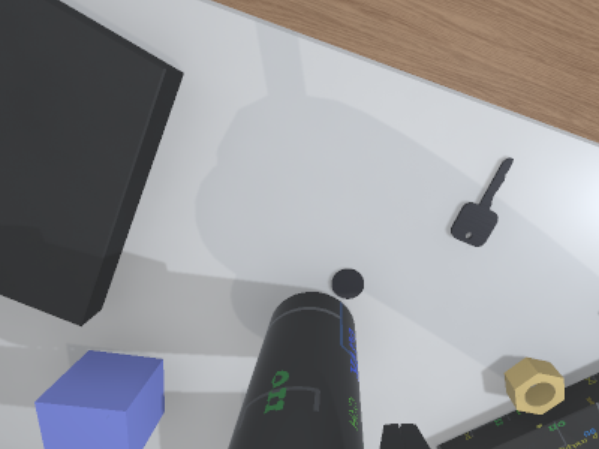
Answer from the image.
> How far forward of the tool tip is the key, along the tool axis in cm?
10.2
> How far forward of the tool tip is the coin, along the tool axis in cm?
10.1
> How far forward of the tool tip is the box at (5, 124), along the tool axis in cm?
8.0
